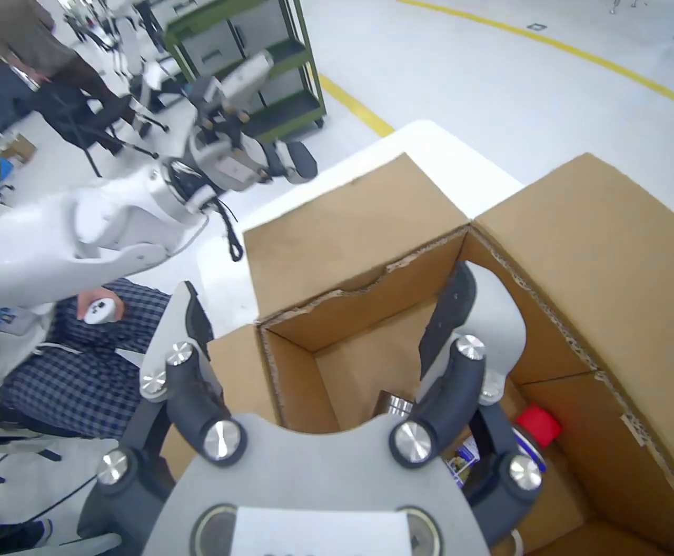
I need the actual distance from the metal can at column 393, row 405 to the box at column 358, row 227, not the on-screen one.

Best guess: 20.0 centimeters.

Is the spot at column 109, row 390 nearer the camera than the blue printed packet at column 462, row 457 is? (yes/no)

No

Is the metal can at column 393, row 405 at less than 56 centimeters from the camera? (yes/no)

Yes

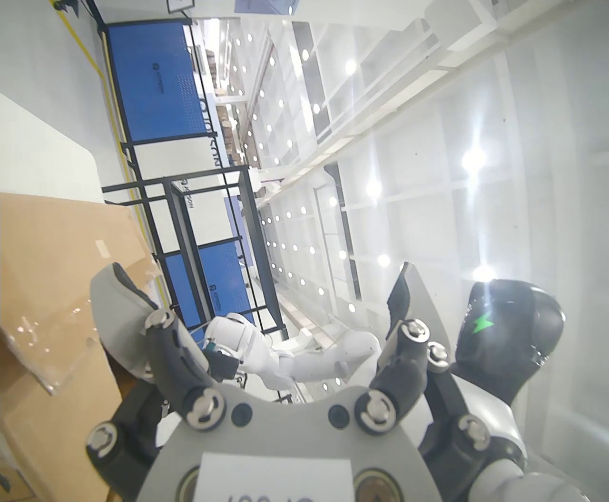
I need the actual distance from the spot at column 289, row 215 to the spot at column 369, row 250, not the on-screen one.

Best guess: 246.7 centimeters.

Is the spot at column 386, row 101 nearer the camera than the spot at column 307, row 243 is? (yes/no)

Yes

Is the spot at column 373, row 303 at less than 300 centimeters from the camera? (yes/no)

No

